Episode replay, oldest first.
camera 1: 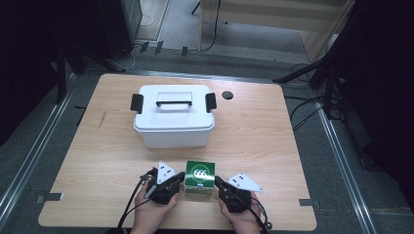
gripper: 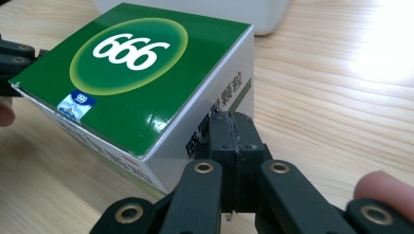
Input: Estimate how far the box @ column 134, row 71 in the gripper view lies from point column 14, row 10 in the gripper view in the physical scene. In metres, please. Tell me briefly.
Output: approx 0.438 m
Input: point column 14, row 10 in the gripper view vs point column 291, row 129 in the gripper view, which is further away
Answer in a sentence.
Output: My answer is point column 14, row 10 in the gripper view.
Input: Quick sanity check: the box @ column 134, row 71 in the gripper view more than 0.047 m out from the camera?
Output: yes
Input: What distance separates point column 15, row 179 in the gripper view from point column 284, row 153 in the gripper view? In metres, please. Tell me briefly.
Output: Roughly 0.188 m in a straight line.
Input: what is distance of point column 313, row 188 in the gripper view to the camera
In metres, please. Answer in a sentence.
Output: I'd say 0.061 m.
